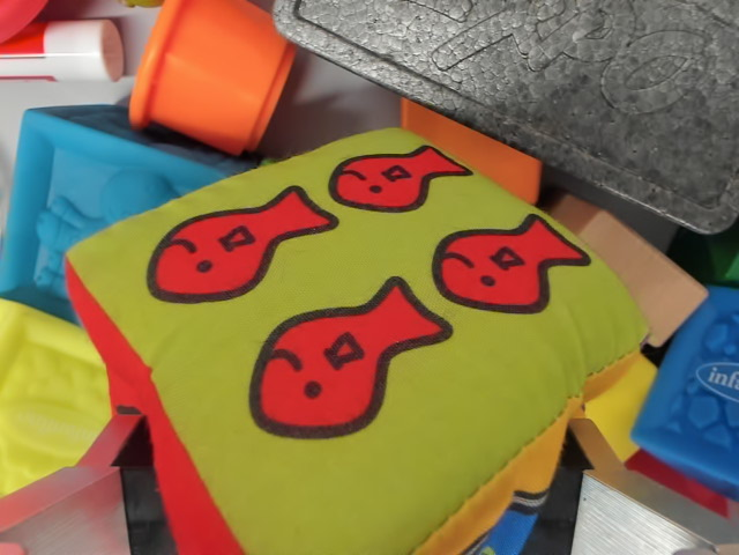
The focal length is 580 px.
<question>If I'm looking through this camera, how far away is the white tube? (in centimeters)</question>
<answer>Around 18.0cm.</answer>
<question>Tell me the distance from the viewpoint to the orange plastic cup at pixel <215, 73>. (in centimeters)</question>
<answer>Around 15.8cm.</answer>
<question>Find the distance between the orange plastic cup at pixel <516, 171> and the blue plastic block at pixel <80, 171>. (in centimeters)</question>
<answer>Around 12.4cm.</answer>
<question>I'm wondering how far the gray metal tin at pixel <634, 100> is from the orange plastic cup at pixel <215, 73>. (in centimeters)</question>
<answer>Around 10.7cm.</answer>
